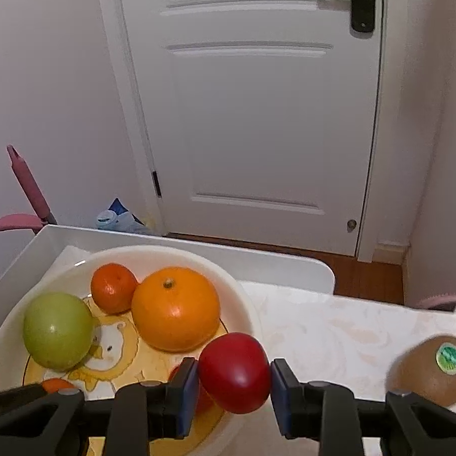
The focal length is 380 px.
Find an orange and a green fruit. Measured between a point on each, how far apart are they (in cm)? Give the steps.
Orange: at (175, 306), depth ≈ 23.4 cm
Green fruit: at (57, 322), depth ≈ 22.7 cm
Gap across the image ≈ 8.0 cm
Depth gap = 23.4 - 22.7 = 0.7 cm
Straight-line distance = √(gap across the image² + depth gap²) = √(8.0² + 0.7²) = 8.0 cm
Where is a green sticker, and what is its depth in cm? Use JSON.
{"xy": [448, 356], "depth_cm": 20.5}
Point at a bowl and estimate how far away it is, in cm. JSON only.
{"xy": [10, 367], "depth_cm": 23.9}
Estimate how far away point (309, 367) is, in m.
0.250
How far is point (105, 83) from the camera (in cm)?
100.8
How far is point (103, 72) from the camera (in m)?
0.983
